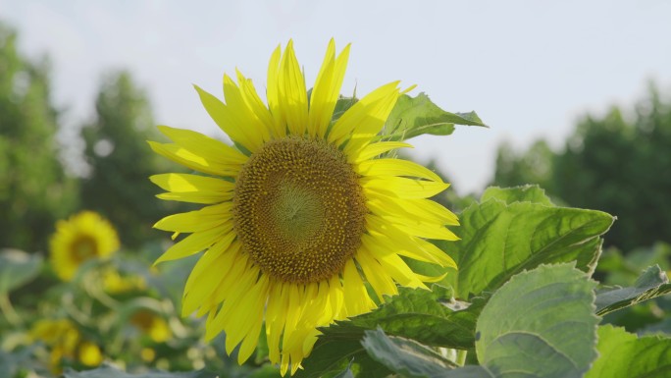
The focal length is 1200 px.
1. How far away does point (300, 313) sit from the point where this was shot (mm)? Return JSON.
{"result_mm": 901}
2. Give me the depth of the large green leaf at (520, 240). Measure in mm. Return JSON.
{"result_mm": 859}
3. How much distance separates the camera from the yellow petal at (327, 89) (mm)? Return JSON.
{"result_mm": 889}
